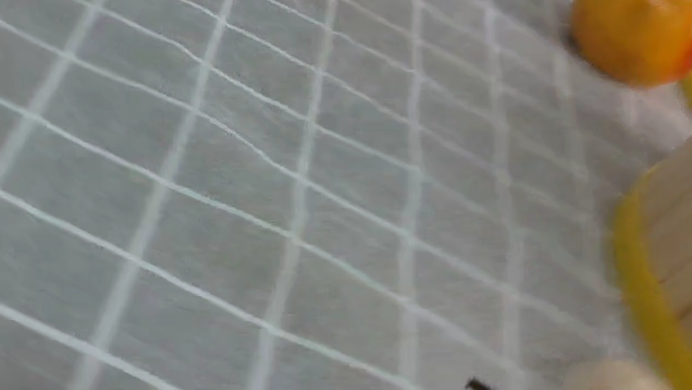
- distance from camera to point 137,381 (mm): 254
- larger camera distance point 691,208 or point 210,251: point 691,208
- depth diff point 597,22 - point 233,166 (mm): 241
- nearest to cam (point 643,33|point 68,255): point 68,255
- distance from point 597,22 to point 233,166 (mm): 313
